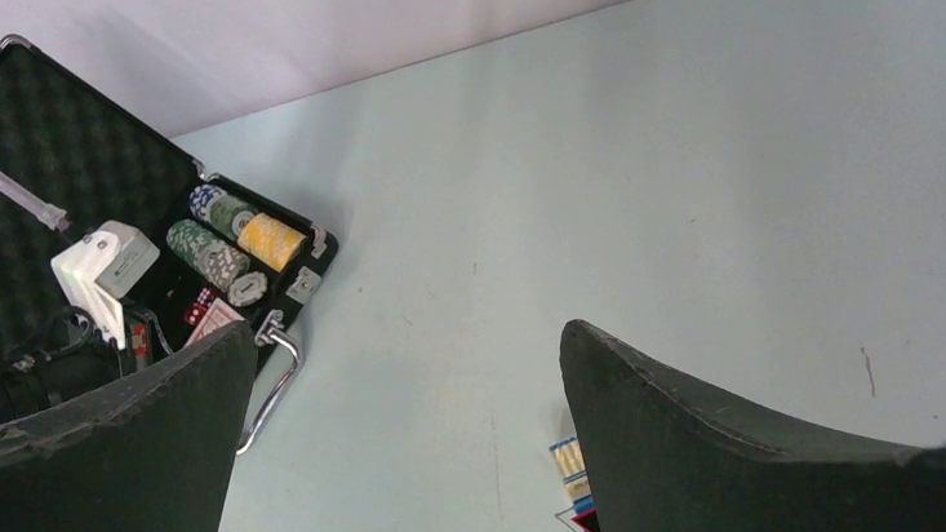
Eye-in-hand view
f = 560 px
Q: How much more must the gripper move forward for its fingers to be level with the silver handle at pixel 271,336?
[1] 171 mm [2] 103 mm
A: 1
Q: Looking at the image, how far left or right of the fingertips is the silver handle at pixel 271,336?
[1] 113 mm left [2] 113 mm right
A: 1
